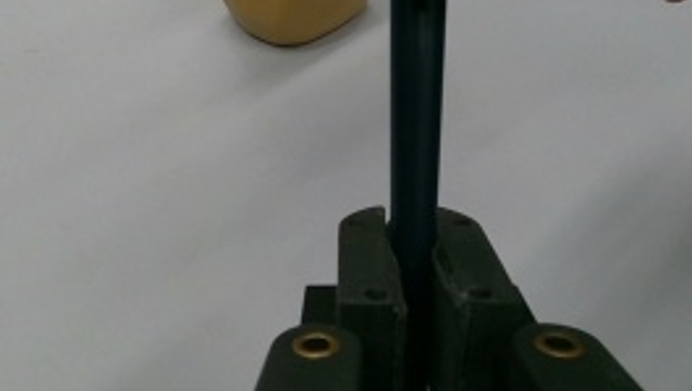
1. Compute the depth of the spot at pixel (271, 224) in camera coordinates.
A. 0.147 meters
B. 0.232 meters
B
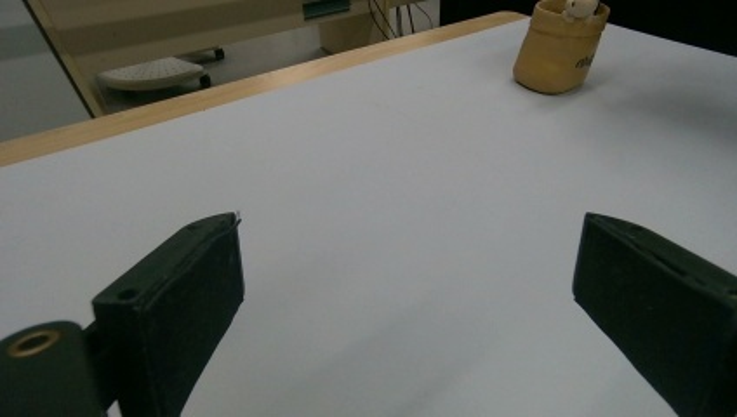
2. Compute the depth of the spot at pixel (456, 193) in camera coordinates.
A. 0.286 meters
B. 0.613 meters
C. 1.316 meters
A
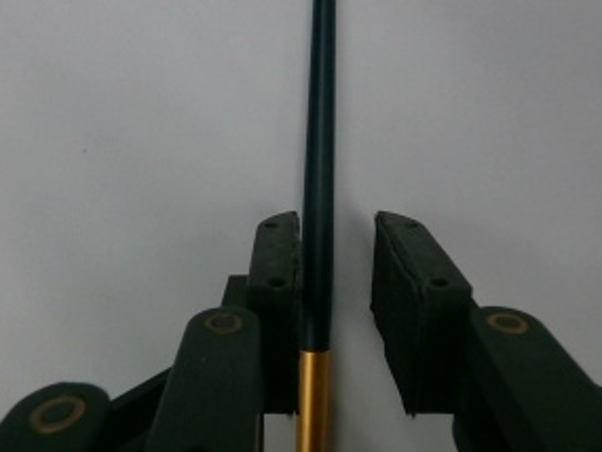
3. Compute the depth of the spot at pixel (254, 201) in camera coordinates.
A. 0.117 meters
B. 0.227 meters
A
